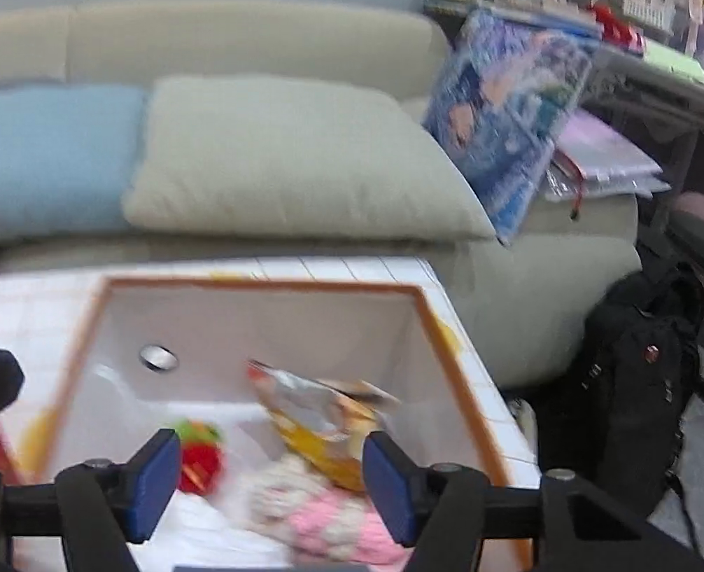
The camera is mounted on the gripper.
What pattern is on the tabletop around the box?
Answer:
It has a grid of thin lines on white.
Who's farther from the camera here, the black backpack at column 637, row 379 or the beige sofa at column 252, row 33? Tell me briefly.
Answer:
The beige sofa, I'd say.
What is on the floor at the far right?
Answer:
It is a black backpack.
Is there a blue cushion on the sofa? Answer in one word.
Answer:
Yes
